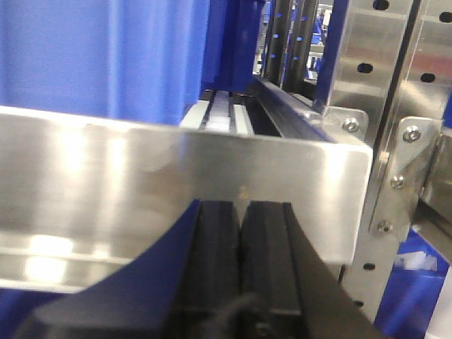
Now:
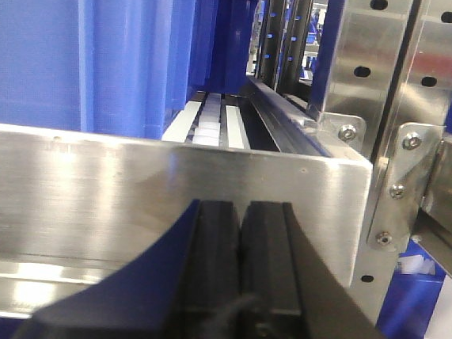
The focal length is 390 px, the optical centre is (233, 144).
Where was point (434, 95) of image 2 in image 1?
[433, 91]
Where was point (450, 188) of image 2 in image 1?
[449, 179]
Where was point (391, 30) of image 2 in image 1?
[392, 29]
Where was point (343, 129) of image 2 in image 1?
[346, 122]
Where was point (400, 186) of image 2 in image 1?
[401, 177]
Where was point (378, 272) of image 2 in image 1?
[379, 259]
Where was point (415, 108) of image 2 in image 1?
[415, 104]
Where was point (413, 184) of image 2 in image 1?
[413, 175]
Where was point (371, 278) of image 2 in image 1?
[372, 266]
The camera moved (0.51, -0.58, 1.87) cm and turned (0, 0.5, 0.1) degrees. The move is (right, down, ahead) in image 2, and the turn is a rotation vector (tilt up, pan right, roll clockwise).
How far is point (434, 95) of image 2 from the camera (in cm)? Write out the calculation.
In image 1: (433, 91)
Lens distortion: small
With the camera's turn undone = (433, 91) rotated by (0, -0.5, -0.1) degrees = (429, 91)
Shift in x = 429 − 434 = -5 px, too small to triangulate
Depth ≈ 30.2 cm
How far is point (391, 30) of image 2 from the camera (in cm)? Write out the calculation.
In image 1: (392, 29)
Lens distortion: small
With the camera's turn undone = (392, 29) rotated by (0, -0.5, -0.1) degrees = (388, 29)
Shift in x = 388 − 391 = -3 px, too small to triangulate
Depth ≈ 28.0 cm
